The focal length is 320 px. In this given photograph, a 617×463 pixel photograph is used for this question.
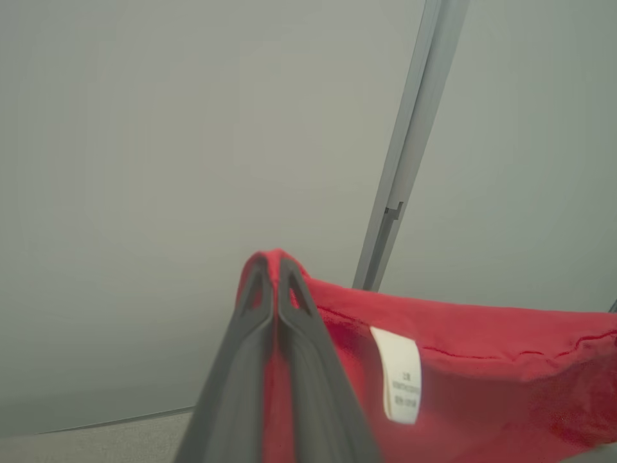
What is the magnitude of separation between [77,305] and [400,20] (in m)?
0.514

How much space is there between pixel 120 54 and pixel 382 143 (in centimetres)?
31.5

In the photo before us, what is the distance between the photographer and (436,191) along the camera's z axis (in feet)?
1.663

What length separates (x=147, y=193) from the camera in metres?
0.344

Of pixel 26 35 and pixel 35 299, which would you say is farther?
pixel 35 299

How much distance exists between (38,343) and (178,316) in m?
0.181

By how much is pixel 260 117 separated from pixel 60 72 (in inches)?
7.58

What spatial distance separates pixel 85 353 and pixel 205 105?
0.375 meters

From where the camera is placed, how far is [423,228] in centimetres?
53.6

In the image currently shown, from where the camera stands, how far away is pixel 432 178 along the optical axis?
49.4cm

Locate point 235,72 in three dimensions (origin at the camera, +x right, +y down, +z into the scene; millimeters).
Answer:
(-75, -163, 325)

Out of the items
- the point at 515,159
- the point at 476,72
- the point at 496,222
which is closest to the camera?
the point at 476,72

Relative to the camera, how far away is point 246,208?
395mm

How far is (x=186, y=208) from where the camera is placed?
1.203 ft

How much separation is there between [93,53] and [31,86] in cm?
6.4

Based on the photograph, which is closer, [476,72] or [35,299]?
[35,299]

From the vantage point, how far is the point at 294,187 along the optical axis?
0.406 metres

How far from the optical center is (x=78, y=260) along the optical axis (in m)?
0.345

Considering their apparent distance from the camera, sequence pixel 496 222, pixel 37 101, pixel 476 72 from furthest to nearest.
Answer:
pixel 496 222
pixel 476 72
pixel 37 101

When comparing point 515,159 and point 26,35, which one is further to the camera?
point 515,159

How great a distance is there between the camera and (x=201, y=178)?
0.358 m

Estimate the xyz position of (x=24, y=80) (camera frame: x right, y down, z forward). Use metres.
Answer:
(-0.255, -0.138, 0.260)

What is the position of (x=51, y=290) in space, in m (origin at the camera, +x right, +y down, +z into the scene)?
(-0.311, 0.072, 0.348)
